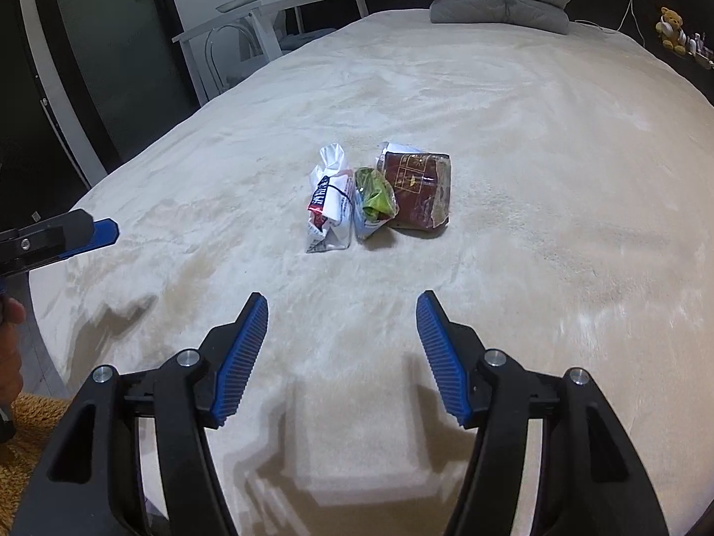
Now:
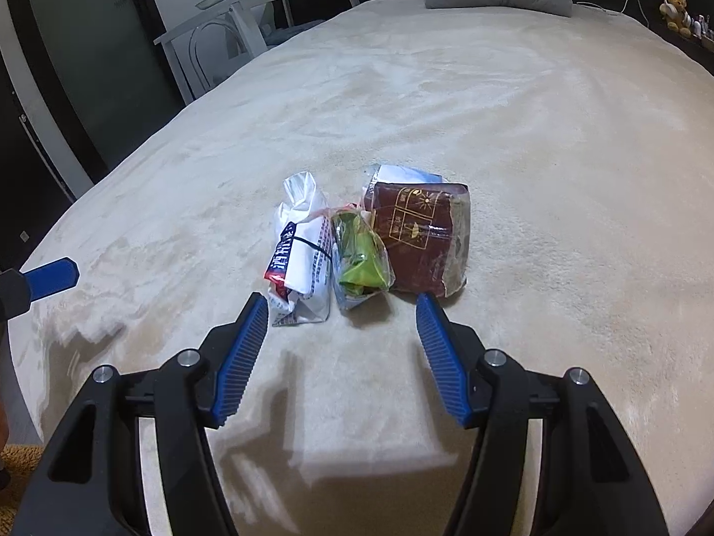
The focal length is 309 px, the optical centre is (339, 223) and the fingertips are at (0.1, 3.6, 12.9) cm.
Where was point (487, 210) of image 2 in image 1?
[464, 176]
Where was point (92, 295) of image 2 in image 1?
[139, 242]
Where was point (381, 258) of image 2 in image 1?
[390, 196]
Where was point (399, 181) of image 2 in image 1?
[402, 152]
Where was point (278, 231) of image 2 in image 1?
[315, 183]
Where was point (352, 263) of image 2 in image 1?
[371, 195]
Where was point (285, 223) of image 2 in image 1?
[321, 177]
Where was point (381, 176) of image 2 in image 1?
[390, 148]
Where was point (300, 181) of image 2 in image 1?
[332, 149]
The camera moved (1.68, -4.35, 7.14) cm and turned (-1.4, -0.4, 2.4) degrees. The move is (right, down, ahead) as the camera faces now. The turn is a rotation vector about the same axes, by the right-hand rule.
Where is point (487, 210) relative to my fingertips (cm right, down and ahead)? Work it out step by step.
Same point in image 1: (464, 176)
Lens distortion: too large to triangulate
Estimated depth ≈ 18.3 cm
Right of the camera ≈ 9.6 cm
Down from the camera ≈ -0.8 cm
Offset = (right, down, depth) − fingertips = (9.6, -0.8, 18.3) − (0.1, 3.6, 12.9) = (9.5, -4.4, 5.4) cm
Is that point where the fingertips would close? no
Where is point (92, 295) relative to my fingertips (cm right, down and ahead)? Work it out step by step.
Same point in image 1: (139, 242)
Lens distortion: too large to triangulate
Estimated depth ≈ 21.0 cm
Right of the camera ≈ -22.7 cm
Down from the camera ≈ 6.6 cm
Offset = (right, down, depth) − fingertips = (-22.7, 6.6, 21.0) − (0.1, 3.6, 12.9) = (-22.8, 3.0, 8.1) cm
Is that point where the fingertips would close? no
